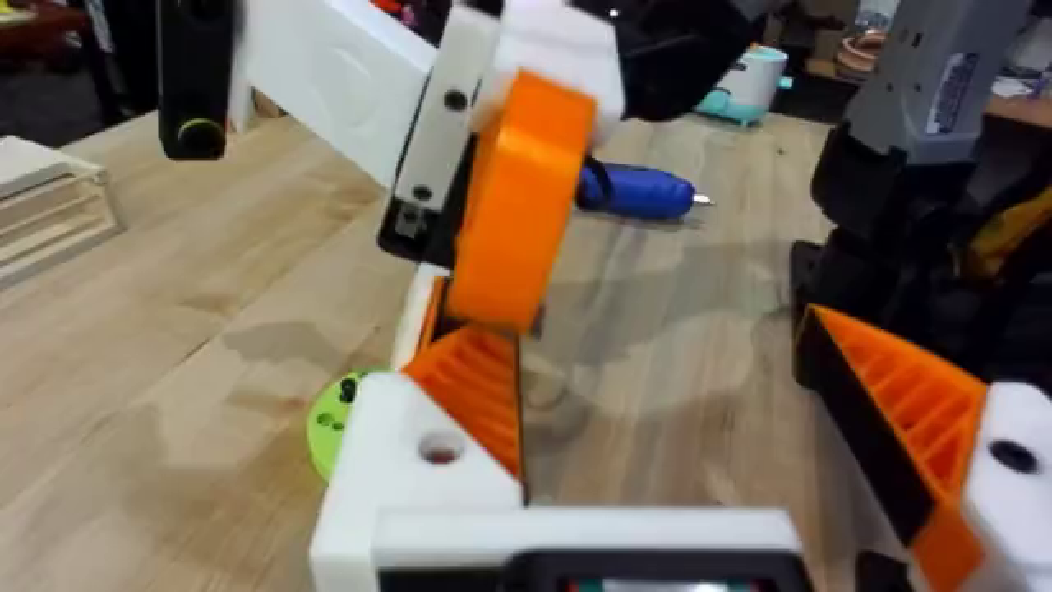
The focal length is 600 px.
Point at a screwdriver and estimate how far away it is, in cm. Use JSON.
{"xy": [648, 194], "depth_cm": 55.7}
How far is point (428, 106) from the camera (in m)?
0.21
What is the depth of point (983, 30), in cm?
32.3
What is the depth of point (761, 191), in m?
0.66
